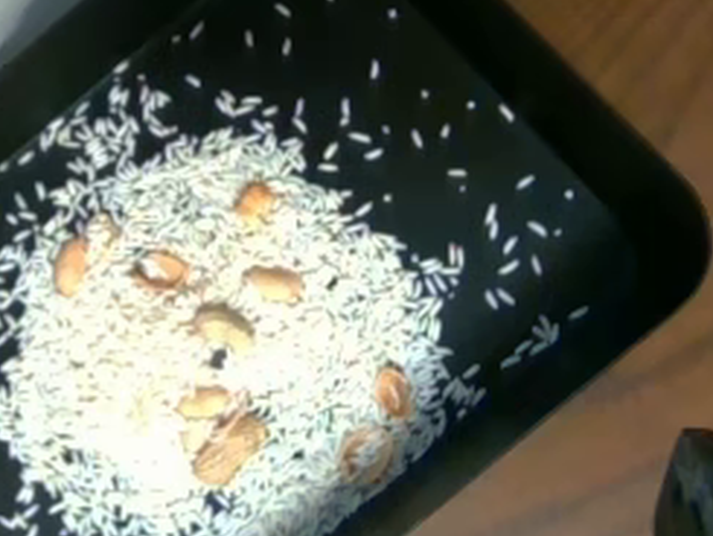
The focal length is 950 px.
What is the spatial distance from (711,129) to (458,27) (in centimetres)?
8.8

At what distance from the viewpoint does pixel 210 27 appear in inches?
12.87

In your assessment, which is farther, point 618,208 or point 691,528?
point 618,208

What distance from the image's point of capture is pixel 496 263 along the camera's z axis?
0.321 m

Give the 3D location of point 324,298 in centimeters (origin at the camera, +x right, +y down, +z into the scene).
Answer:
(-1.2, 1.0, 31.9)

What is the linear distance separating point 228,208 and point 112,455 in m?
0.091

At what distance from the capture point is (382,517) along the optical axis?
0.311m

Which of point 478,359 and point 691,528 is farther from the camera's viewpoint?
point 478,359

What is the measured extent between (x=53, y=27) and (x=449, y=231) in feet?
0.478

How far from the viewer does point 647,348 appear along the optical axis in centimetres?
32.4

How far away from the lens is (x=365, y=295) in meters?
0.319

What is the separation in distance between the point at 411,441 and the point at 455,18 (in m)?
0.137

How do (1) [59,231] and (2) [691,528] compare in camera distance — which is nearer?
(2) [691,528]

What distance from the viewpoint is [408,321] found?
319 mm

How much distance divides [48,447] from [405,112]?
166 mm

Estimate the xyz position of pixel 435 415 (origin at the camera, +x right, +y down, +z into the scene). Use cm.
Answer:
(2.3, 4.6, 31.7)

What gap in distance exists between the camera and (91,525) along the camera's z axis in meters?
0.313

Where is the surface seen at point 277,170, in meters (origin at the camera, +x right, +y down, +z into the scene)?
(-0.027, -0.033, 0.322)

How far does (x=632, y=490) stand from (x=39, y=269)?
0.204m

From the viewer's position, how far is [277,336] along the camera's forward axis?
12.49 inches

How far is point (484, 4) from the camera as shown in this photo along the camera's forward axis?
29.8cm
